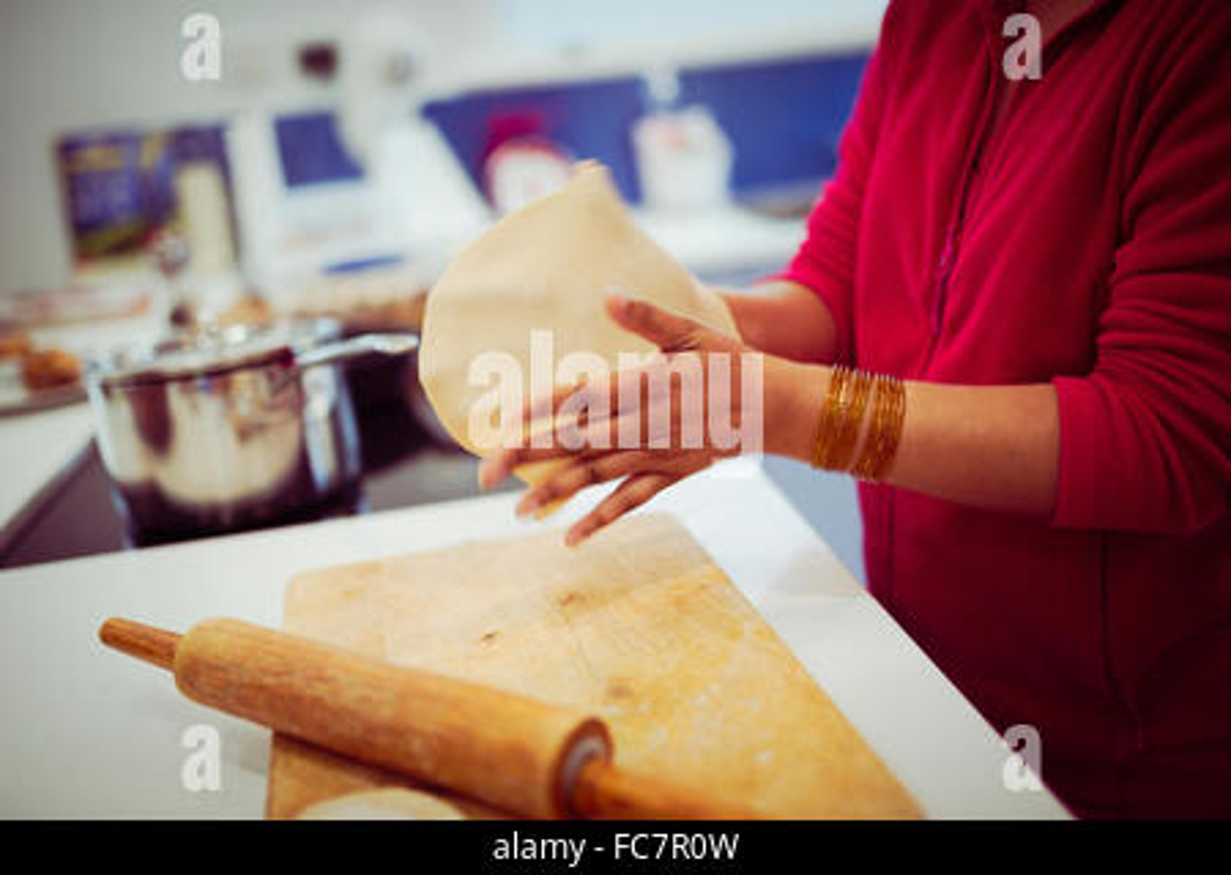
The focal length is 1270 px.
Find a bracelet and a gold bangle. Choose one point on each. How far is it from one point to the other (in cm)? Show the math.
Bracelet: pixel (852, 422), depth ≈ 76.9 cm
Gold bangle: pixel (841, 419), depth ≈ 76.9 cm
Gap across the image ≈ 0.7 cm
Depth gap = 76.9 − 76.9 = 0.0 cm
Distance = √(gap across the image² + depth gap²) = √(0.7² + 0.0²) = 0.7 cm
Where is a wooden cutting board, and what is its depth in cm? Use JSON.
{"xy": [600, 663], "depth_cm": 74.8}
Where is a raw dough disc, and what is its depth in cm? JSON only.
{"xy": [548, 296], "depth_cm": 79.8}
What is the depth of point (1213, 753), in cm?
86.1
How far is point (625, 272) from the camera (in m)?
0.814
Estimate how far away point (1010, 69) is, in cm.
86.3
